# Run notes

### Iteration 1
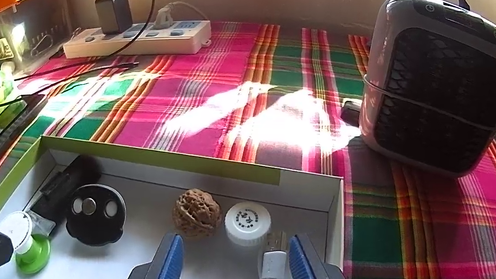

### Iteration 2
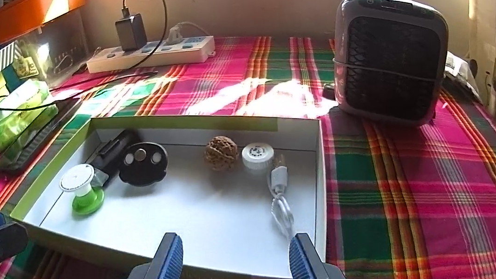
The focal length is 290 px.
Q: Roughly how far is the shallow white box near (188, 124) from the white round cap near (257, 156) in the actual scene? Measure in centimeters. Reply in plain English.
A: That's roughly 7.8 centimeters.
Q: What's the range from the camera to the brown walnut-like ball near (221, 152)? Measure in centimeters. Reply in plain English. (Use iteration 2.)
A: The depth is 23.3 centimeters.
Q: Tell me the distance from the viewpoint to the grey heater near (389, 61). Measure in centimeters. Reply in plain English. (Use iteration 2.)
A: Close to 22.9 centimeters.
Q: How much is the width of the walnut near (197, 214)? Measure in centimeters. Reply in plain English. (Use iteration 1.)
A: Close to 2.9 centimeters.
